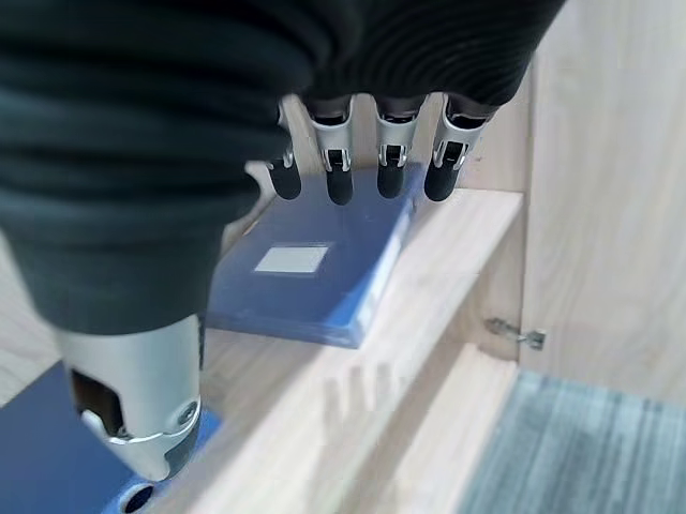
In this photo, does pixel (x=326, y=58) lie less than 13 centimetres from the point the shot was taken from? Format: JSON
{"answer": true}

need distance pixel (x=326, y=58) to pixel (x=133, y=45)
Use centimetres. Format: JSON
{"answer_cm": 3.8}

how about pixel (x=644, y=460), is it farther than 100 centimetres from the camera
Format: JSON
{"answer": false}

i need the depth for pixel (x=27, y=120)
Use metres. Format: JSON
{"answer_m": 0.040}

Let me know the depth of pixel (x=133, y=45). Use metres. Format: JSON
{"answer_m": 0.039}

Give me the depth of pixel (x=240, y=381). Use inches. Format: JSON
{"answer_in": 14.2}

